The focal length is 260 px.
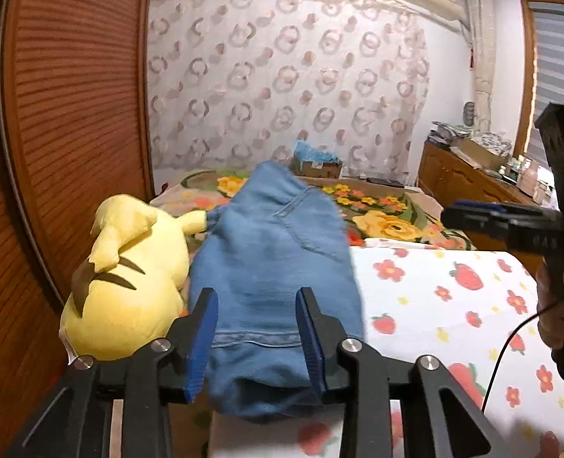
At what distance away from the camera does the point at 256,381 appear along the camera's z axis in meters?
0.139

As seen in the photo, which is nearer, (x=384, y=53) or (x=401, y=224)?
(x=401, y=224)

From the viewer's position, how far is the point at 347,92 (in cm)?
175.6

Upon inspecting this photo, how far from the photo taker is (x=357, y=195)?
1291 mm

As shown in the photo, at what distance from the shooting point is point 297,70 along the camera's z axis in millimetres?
1645

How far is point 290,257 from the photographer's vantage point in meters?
0.234

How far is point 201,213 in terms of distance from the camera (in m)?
0.661

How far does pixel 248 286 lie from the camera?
20.3 cm

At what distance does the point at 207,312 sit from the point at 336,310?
12.9 cm

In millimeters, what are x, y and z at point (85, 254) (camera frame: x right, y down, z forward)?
(-524, 67, 564)

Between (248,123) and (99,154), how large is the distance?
4.430 feet

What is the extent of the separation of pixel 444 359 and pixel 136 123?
1096 mm

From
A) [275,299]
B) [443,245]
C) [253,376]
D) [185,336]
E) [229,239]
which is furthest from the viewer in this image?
[443,245]

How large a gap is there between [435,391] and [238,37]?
6.575 feet

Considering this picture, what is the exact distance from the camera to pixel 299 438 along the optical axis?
6.92 inches

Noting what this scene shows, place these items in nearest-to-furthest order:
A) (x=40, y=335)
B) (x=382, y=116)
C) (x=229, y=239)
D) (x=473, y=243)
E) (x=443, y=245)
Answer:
(x=229, y=239)
(x=40, y=335)
(x=443, y=245)
(x=473, y=243)
(x=382, y=116)

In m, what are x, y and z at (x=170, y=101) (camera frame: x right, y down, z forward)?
(-0.792, -0.940, 1.655)

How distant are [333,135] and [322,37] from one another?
2.544 ft

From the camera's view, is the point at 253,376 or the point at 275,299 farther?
the point at 275,299

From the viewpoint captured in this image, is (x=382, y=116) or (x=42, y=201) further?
(x=382, y=116)

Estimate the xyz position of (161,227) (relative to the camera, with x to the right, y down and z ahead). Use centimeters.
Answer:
(-25.1, -0.3, 51.7)

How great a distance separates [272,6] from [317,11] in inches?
12.60

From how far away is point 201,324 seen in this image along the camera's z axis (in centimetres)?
8.8
